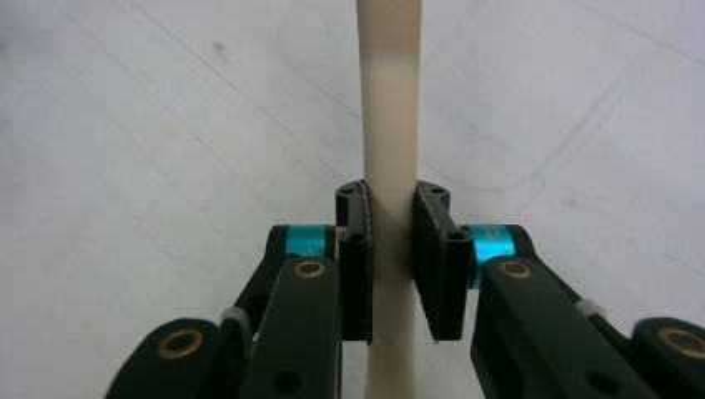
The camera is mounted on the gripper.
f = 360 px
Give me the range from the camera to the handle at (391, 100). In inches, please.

Approx. 3 inches

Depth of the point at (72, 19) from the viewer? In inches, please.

Approx. 8 inches

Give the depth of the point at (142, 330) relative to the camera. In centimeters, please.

Approx. 16 centimeters

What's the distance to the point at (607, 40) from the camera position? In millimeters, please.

Approx. 149 millimeters

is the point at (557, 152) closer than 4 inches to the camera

No

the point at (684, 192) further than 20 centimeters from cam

No

